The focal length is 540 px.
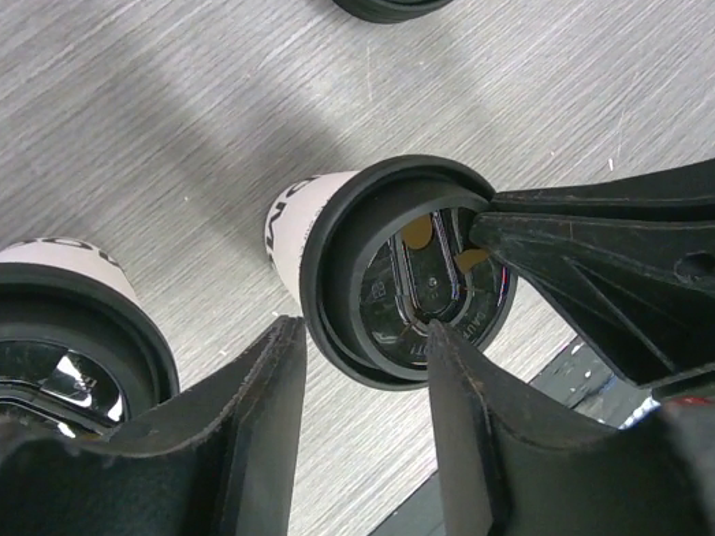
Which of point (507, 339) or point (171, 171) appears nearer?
point (171, 171)

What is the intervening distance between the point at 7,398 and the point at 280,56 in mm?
192

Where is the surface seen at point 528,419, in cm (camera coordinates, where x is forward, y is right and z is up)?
(7.8, 2.5, -2.2)

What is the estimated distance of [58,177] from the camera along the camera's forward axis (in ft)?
0.798

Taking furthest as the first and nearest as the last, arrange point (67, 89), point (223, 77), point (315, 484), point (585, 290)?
point (315, 484) > point (223, 77) > point (67, 89) > point (585, 290)

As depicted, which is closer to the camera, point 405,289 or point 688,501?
point 688,501

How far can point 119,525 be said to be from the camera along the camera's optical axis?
47 mm

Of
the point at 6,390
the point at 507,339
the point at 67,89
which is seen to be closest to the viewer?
the point at 6,390

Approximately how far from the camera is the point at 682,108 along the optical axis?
1.242 ft

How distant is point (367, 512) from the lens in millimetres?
363

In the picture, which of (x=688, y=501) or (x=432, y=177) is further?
(x=432, y=177)

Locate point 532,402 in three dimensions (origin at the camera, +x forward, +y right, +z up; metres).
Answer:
(0.086, 0.028, -0.022)

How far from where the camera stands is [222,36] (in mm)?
253

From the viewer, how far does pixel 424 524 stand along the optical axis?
38.4 cm

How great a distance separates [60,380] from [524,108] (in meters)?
0.287

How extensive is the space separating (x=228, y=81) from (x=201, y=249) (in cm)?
8.4

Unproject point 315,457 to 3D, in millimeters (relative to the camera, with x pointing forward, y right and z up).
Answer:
(335, -26, -117)

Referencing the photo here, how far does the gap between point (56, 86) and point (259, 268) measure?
124 millimetres

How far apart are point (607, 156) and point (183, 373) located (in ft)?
1.005

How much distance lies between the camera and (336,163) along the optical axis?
0.291 metres

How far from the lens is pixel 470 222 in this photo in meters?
0.193

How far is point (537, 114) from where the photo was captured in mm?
332

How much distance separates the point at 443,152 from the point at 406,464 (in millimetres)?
209
